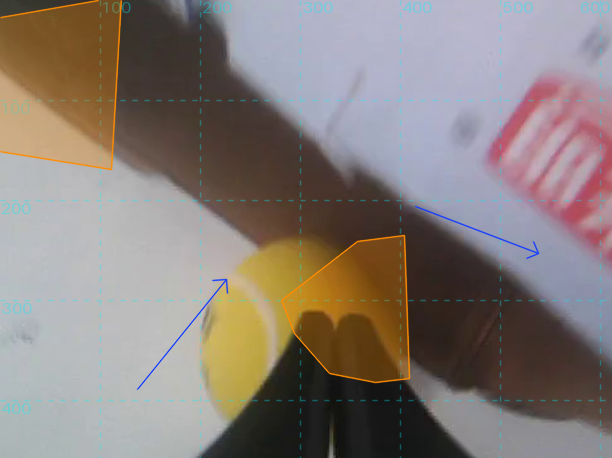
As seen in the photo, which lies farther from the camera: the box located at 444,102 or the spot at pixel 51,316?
the spot at pixel 51,316

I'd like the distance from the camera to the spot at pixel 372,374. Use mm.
~99 mm

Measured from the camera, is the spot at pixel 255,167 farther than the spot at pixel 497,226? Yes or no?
yes

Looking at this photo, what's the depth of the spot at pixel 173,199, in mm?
~225 mm

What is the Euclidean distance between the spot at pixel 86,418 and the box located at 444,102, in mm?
~172 mm

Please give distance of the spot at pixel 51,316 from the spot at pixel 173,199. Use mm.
~56 mm

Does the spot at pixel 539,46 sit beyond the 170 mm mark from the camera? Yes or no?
no

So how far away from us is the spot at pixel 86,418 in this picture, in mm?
~211 mm

